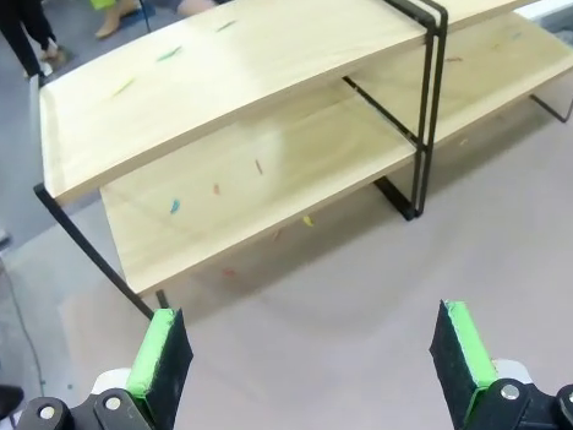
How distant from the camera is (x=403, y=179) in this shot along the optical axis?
0.73 meters

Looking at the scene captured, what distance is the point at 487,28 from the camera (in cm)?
69.4

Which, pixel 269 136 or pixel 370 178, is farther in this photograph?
pixel 269 136

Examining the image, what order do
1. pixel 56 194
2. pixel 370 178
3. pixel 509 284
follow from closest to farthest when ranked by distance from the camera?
pixel 56 194
pixel 370 178
pixel 509 284

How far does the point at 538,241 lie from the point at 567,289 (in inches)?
3.64

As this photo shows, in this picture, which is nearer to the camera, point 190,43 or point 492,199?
point 190,43

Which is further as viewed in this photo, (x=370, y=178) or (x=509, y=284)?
(x=509, y=284)

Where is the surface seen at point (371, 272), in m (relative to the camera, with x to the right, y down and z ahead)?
(0.124, 0.085, 0.641)

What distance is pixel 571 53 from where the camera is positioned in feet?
2.07

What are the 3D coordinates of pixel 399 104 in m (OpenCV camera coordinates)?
(0.162, -0.157, 0.608)

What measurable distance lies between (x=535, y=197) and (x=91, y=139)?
2.183ft

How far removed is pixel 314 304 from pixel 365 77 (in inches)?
13.77

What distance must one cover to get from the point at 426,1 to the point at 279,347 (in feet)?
1.55

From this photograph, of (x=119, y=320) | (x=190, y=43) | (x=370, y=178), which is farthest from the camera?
(x=119, y=320)

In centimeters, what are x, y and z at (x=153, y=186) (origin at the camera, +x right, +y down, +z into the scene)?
(-18.0, -3.7, 58.3)

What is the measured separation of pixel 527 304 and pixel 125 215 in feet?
1.88

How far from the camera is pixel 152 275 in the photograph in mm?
502

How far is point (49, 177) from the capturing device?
14.28 inches

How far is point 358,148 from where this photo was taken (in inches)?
22.49

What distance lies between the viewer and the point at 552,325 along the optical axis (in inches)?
21.41

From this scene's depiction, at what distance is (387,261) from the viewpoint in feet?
2.12

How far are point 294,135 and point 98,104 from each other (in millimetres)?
276

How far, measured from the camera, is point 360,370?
56.2 centimetres
